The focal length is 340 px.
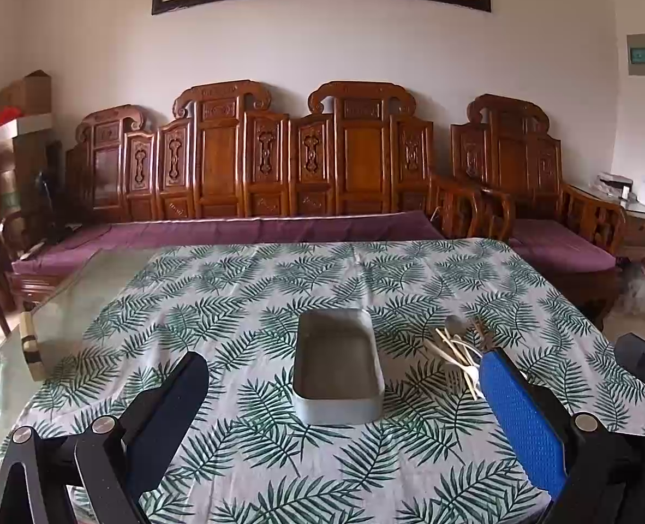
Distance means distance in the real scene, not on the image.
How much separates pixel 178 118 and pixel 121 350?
4.499 feet

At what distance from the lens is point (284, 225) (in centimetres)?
146.2

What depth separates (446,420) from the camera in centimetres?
41.1

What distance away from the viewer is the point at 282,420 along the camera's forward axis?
1.404ft

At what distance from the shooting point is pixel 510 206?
3.392 ft

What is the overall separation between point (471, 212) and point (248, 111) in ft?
3.69

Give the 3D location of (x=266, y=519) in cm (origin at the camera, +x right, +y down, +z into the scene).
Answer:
(-6.8, 28.5, 28.9)

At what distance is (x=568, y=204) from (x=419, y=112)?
96.8cm

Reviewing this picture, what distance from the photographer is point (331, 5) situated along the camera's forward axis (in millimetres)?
1314

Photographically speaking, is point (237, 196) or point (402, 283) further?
point (237, 196)

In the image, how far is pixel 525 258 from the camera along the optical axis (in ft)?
3.58

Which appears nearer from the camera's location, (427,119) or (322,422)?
(322,422)

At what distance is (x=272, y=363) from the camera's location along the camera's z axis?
0.54 metres

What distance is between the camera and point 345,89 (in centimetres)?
146.1

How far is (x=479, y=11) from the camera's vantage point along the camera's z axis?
1.27 meters

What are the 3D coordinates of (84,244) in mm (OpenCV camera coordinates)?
(-1141, -78, 1315)

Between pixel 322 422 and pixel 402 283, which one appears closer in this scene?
pixel 322 422

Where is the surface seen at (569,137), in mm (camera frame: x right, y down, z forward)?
(1467, -750, 1504)

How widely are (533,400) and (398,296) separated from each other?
649 millimetres

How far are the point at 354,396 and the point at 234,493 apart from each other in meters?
0.23

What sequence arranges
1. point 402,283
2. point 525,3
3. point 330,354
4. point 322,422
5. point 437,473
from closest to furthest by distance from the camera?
point 437,473 < point 322,422 < point 330,354 < point 402,283 < point 525,3

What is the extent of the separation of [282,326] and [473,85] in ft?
5.19

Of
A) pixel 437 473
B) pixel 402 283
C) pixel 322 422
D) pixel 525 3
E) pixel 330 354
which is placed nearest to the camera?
pixel 437 473
